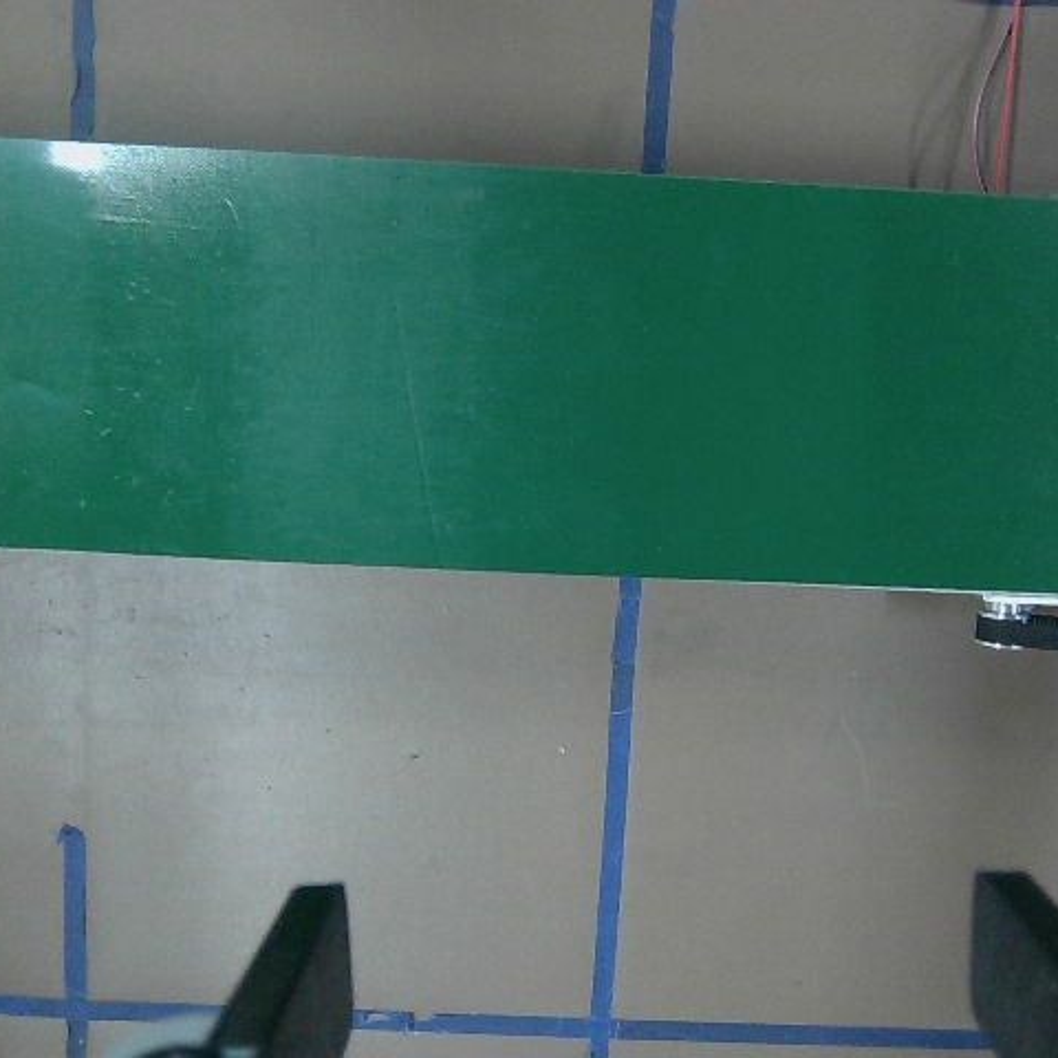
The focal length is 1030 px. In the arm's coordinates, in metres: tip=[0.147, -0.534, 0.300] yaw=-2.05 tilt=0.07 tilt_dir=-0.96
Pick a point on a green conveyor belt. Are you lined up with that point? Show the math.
Green conveyor belt: pixel (148, 351)
Going straight down, the gripper lands at: (586, 622)
Error right in the image ≈ -0.159 m
Error up in the image ≈ 0.116 m
Image right, in the arm's axes = (cos(yaw), sin(yaw)) = (cos(-2.05), sin(-2.05)) = (-0.461, -0.887)
Image up, in the arm's axes = (-sin(yaw), cos(yaw)) = (0.887, -0.461)
Move = error right · image right + error up · image up = -0.159 · (-0.461, -0.887) + 0.116 · (0.887, -0.461) = (0.176, 0.088) m
Target = tip + move = (0.147, -0.534) + (0.176, 0.088) = (0.323, -0.446) m
Distance to move = √(0.176² + 0.088²) = 0.197 m
Lined up (within 0.02 m)? 0.197 ≥ 0.02, so no
